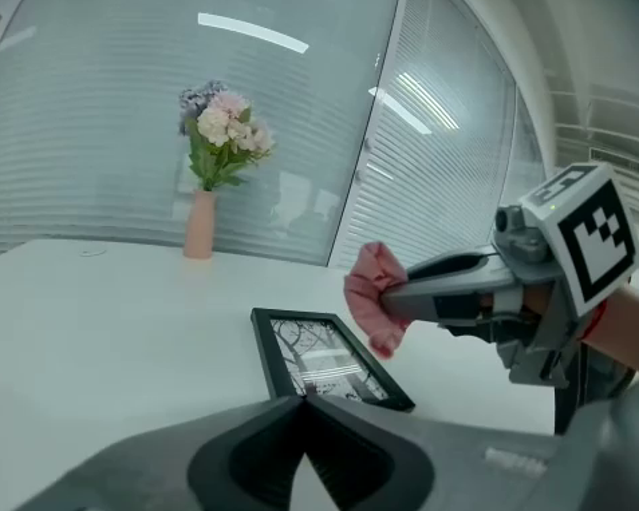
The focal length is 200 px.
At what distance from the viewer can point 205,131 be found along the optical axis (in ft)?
0.79

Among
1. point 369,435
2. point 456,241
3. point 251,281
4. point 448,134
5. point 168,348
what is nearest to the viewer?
point 369,435

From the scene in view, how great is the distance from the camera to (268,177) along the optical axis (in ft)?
1.53

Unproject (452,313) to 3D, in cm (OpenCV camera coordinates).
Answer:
(9.4, 3.7, 12.6)

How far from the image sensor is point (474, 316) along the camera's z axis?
0.385 ft

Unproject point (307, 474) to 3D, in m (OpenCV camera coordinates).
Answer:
(-0.003, 0.140, 0.085)

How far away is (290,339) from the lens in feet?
0.60

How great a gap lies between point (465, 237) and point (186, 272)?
3.824 feet

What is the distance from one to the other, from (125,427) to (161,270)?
25.1cm

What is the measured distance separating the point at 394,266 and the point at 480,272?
0.07 metres

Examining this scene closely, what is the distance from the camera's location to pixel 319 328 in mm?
221

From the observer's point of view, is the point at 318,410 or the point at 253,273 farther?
the point at 253,273

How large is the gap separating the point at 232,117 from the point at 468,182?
99.1cm

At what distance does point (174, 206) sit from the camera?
0.38 meters

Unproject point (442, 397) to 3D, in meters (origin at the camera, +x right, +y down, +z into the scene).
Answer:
(0.142, 0.150, 0.174)

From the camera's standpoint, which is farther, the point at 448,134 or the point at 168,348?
the point at 448,134

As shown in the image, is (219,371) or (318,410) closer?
(318,410)

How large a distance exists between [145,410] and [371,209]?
650mm

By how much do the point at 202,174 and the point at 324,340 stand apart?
12.96 inches

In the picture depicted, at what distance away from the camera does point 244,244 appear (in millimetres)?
479

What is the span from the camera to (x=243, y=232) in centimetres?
47.0

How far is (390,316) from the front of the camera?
170mm

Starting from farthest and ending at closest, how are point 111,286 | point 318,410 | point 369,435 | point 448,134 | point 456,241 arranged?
point 456,241 > point 448,134 > point 111,286 > point 318,410 > point 369,435
